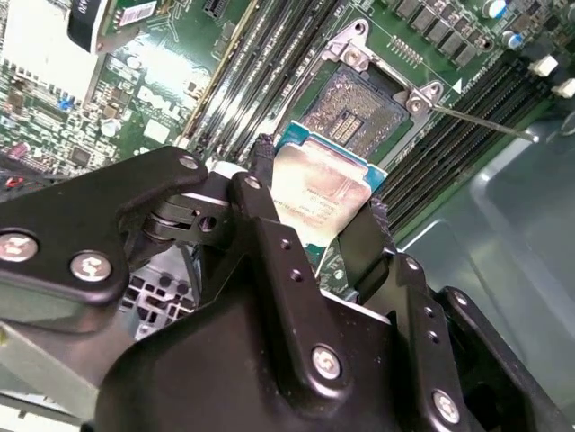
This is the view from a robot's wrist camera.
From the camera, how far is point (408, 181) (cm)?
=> 23.5 cm
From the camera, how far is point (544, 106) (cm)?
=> 20.5 cm
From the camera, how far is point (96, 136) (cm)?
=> 22.5 cm
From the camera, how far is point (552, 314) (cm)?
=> 15.5 cm
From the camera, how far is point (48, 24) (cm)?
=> 18.1 cm
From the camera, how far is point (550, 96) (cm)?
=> 19.1 cm
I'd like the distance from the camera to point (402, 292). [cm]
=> 9.9 cm
